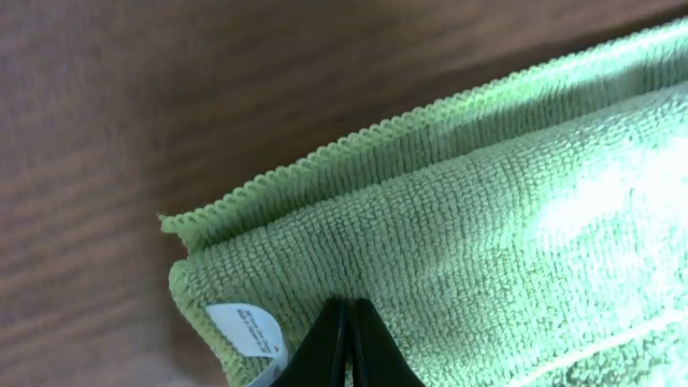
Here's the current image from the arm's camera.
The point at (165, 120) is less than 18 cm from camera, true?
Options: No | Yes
Yes

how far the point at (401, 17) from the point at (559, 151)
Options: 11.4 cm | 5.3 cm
5.3 cm

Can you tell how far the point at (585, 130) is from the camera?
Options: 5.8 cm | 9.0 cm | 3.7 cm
9.0 cm

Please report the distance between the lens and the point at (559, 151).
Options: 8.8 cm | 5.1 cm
8.8 cm

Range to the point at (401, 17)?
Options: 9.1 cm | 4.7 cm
9.1 cm

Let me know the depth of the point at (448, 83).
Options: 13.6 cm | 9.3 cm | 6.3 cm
9.3 cm

